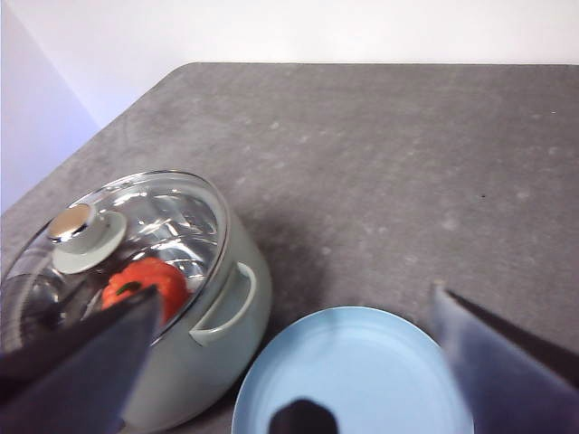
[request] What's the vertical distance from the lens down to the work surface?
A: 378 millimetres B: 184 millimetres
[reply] A
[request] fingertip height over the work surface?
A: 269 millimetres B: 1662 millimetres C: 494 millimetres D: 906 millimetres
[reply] A
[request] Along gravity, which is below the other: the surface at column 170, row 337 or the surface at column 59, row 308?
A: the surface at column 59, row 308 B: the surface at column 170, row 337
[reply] A
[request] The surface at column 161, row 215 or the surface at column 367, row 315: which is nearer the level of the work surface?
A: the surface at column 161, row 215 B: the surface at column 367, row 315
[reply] B
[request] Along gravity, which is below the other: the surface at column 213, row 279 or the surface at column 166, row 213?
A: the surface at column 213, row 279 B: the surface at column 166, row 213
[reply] B
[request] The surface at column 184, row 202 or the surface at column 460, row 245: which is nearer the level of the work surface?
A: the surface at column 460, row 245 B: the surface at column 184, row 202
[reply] A
